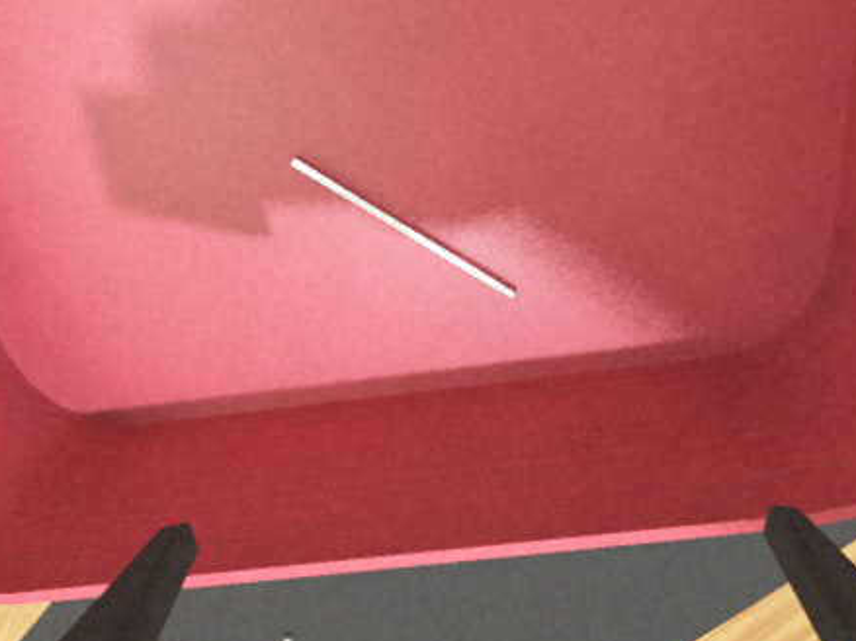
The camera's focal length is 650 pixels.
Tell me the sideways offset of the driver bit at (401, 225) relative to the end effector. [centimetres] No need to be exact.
It comes to 2 centimetres left.
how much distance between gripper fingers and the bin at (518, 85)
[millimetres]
About 130 millimetres straight-line.
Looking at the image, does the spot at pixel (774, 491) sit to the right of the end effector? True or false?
True
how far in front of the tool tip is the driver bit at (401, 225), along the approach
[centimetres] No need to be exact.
Around 11 centimetres forward.
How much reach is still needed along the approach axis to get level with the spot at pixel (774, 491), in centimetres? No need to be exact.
I'd say 4 centimetres.
